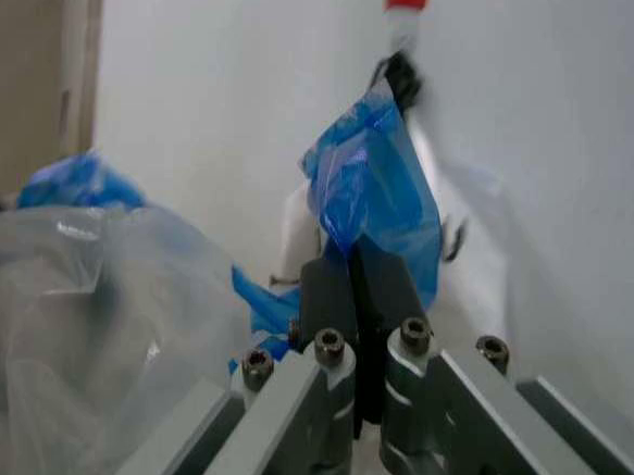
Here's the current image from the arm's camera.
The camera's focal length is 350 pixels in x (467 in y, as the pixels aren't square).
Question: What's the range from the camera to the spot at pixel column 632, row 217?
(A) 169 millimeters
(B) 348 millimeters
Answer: (B) 348 millimeters

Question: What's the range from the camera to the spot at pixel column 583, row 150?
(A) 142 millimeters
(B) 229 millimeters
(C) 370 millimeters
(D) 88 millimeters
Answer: (C) 370 millimeters

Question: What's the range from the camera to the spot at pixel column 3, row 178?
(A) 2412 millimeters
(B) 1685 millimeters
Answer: (B) 1685 millimeters

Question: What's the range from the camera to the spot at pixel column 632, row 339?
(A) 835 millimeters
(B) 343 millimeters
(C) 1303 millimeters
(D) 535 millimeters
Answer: (B) 343 millimeters

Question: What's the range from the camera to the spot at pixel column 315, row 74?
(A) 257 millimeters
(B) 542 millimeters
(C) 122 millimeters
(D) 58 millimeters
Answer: (B) 542 millimeters

